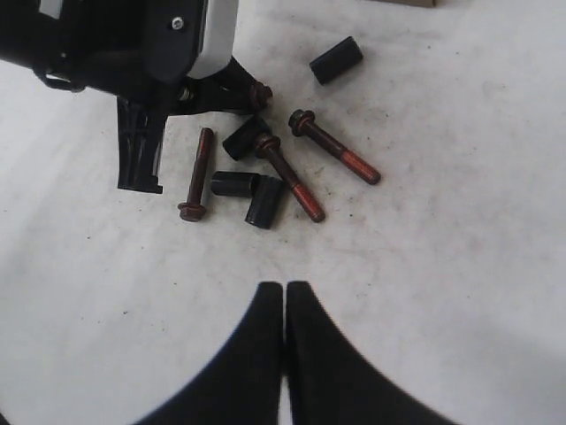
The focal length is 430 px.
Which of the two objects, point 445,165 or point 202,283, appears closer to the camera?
point 445,165

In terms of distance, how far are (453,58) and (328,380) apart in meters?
0.252

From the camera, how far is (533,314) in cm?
21.6

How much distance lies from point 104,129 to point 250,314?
1.128 ft

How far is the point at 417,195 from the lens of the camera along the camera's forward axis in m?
0.257

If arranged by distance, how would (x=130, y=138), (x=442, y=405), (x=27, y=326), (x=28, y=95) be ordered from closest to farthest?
(x=442, y=405) → (x=130, y=138) → (x=27, y=326) → (x=28, y=95)

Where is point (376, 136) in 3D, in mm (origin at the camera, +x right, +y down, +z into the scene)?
(60, -36, 279)

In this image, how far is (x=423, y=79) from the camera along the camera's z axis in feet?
0.908

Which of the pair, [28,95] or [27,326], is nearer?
[27,326]

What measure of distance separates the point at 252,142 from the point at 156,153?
8.0 centimetres

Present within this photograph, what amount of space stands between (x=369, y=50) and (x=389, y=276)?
0.155m

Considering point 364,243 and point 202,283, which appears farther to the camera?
point 202,283

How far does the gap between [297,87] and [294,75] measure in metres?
0.011

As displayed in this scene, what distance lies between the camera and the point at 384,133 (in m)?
0.277

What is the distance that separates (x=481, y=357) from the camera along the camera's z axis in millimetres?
220

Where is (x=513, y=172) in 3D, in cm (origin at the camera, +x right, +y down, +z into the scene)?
(12.6, -1.1, 23.9)

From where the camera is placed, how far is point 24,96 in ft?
1.508

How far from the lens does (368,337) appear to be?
245 millimetres

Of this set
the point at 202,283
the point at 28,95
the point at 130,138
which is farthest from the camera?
the point at 28,95

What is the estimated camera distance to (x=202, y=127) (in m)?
0.343

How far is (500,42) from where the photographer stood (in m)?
0.263

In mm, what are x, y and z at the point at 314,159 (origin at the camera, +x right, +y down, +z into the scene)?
(21, -22, 292)

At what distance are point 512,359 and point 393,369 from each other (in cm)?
5.8
